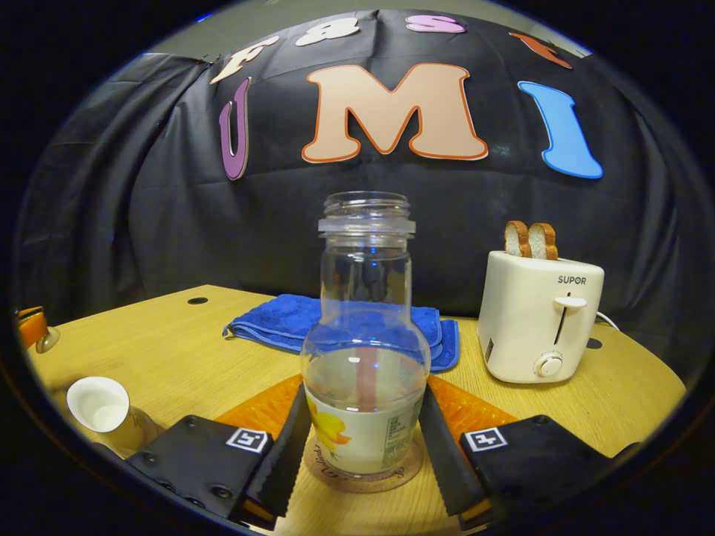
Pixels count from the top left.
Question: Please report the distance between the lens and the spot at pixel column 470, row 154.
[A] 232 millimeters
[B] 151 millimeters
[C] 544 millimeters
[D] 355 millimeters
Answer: [D]

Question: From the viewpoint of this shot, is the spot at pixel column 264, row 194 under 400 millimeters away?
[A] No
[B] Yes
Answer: [A]

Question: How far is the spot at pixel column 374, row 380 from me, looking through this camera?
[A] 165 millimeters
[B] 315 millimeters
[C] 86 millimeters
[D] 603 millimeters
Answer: [C]

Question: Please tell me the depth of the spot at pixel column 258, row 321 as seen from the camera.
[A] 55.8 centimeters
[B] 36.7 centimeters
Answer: [B]

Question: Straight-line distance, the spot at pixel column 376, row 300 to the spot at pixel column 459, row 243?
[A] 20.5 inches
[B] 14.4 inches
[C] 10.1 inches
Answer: [B]

